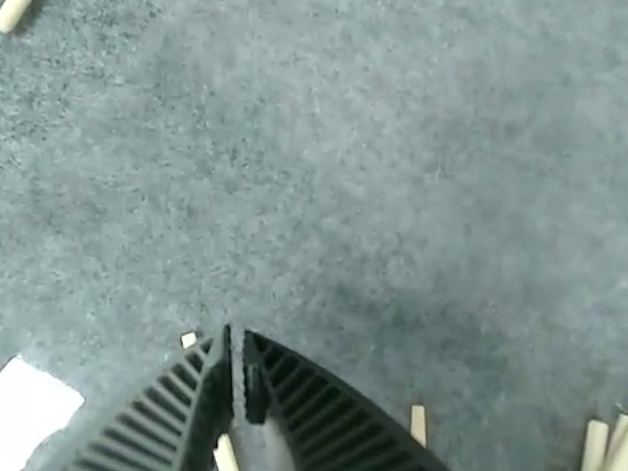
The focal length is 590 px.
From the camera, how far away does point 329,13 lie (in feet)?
0.651

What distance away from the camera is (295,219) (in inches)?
7.51

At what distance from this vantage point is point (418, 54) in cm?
20.2

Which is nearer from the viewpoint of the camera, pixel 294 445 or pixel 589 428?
pixel 294 445

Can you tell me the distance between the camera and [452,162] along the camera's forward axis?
0.201 m

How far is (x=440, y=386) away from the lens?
0.194m

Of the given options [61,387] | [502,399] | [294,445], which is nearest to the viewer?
[294,445]

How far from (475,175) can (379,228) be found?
3.7cm

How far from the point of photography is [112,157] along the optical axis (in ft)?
0.601

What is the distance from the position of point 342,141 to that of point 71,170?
0.283ft

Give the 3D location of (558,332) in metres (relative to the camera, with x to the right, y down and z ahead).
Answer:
(0.081, 0.032, 0.202)

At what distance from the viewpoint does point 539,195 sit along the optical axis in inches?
8.06

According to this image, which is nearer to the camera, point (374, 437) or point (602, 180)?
point (374, 437)

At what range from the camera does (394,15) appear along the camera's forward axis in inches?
7.95

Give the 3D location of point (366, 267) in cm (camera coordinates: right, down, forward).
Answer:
(1.7, 1.0, 19.3)

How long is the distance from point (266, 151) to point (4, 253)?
86 millimetres

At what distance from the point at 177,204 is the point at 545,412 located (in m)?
0.137

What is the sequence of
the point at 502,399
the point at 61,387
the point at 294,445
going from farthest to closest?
the point at 502,399, the point at 61,387, the point at 294,445

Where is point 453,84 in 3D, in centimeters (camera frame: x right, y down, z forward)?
(4.6, -5.0, 20.3)

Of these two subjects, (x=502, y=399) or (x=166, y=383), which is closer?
(x=166, y=383)

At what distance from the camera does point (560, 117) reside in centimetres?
20.8

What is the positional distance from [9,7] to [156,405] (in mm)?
144

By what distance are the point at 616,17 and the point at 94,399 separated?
216mm
